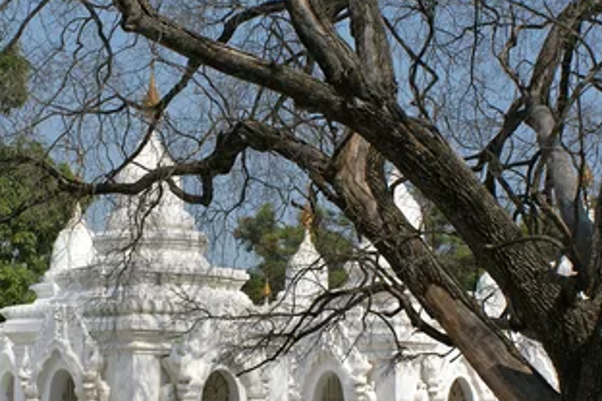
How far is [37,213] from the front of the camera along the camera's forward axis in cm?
1435

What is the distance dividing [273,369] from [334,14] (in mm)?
9589

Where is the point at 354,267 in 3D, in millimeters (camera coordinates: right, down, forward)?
(821, 1032, 24671)

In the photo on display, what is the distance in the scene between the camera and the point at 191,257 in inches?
915

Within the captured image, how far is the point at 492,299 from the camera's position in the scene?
27.9 meters

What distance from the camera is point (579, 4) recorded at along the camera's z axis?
1333cm

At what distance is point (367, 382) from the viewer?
25736 mm

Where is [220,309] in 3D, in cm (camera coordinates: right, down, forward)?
(-114, 155, 2255)

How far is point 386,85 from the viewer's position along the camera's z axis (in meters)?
13.0

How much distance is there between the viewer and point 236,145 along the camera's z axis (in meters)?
12.8

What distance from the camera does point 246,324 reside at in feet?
69.7

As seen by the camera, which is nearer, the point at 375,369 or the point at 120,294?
the point at 120,294

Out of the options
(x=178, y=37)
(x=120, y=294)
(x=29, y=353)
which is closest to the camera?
(x=178, y=37)

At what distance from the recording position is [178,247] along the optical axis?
23.4 m

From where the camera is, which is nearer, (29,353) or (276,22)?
(276,22)

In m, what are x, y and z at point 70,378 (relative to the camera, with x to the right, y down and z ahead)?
(-3.37, 2.61, 23.03)

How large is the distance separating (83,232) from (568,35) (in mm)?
19201

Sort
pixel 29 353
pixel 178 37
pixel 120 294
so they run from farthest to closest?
pixel 29 353, pixel 120 294, pixel 178 37

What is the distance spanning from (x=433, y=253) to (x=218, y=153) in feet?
6.81

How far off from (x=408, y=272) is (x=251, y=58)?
2401 millimetres

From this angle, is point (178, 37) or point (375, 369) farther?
point (375, 369)

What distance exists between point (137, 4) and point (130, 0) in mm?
74

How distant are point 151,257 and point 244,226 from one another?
25.9 ft
